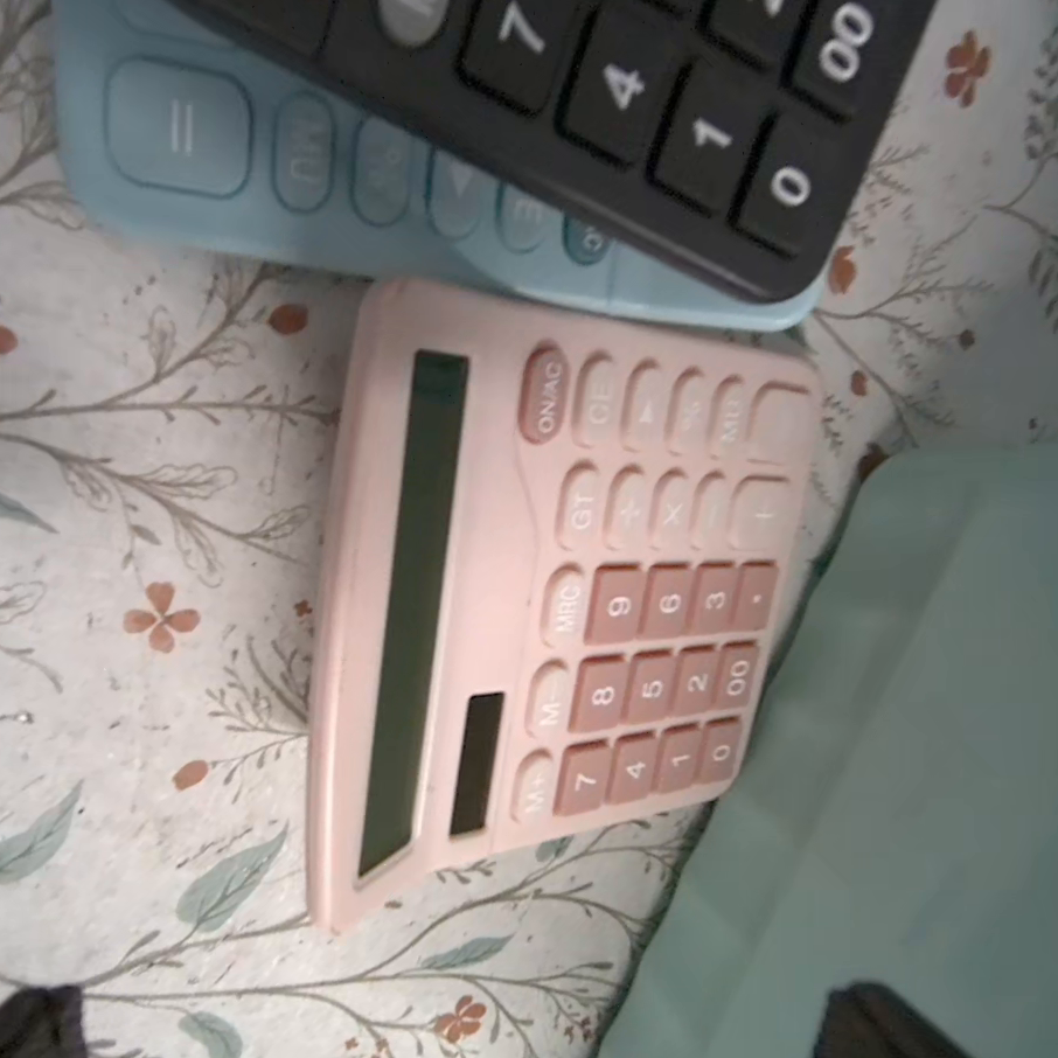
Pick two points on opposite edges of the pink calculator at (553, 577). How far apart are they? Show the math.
Physical size ≈ 11.6 cm
Endpoints: (509, 848), (597, 318)
Size in the image = √((597 − 509)² + (848 − 318)²) = 537 px
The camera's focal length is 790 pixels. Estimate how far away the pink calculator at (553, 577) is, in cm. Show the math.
Distance = focal length × physical size ÷ size in the image = 790 × 11.6 ÷ 537 = 17.1 cm
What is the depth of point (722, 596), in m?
0.205
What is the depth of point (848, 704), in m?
0.215
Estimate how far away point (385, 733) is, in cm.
15.5
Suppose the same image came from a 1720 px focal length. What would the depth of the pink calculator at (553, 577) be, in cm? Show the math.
Distance = focal length × physical size ÷ size in the image = 1720 × 11.6 ÷ 537 = 37.2 cm
